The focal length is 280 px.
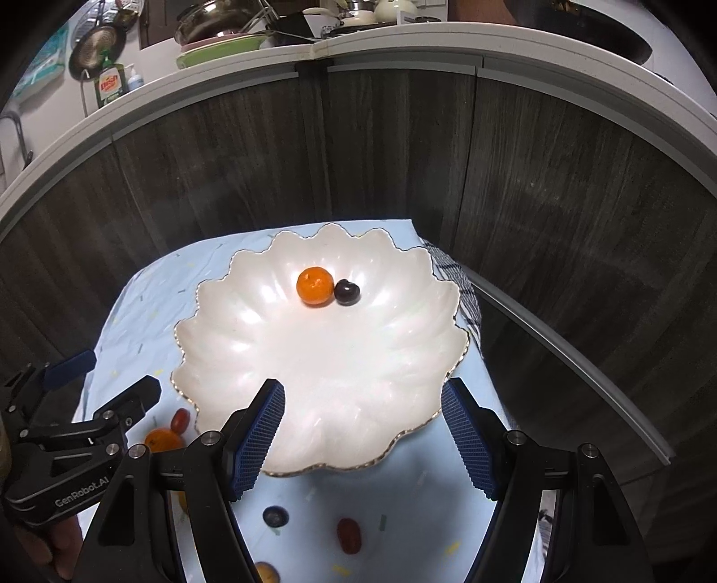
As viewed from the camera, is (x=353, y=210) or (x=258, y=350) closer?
(x=258, y=350)

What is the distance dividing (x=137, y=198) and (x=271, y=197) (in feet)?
1.015

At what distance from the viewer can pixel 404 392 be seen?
0.241 m

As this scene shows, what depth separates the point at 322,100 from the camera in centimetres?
48.0

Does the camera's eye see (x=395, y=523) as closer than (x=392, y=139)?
Yes

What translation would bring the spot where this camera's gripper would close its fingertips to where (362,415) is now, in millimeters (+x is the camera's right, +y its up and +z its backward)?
(-1, -59, -107)

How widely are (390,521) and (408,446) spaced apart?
0.070m

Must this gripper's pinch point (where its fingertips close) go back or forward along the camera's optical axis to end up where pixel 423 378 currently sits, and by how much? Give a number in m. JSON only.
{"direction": "forward", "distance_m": 0.107}

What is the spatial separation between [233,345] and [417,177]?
1.241 feet

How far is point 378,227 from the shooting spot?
43.9 centimetres

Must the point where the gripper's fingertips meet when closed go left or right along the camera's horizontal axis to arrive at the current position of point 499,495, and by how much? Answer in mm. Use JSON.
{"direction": "right", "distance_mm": 37}

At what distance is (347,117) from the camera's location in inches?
17.94

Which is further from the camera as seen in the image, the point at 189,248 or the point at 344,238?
the point at 189,248

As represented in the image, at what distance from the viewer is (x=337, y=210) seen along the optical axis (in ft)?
2.254

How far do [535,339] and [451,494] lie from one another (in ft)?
0.993

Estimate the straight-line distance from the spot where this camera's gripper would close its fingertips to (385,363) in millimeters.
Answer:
148

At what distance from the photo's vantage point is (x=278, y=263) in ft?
1.095

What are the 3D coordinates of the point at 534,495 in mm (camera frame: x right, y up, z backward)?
(43, -47, -47)

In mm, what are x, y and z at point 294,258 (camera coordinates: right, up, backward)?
(-86, 63, -338)

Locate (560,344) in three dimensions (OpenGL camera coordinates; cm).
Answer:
(30.5, -5.5, -34.4)

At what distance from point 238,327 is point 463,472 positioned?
28.3 centimetres

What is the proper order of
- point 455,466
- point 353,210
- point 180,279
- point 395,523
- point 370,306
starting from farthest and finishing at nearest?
point 353,210 → point 180,279 → point 370,306 → point 455,466 → point 395,523

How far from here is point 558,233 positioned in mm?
272

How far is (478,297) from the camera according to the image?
447 millimetres

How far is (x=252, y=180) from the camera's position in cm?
52.0

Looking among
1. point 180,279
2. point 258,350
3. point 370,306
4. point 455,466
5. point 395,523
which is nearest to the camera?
point 395,523

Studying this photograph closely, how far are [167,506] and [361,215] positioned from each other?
62.4 centimetres
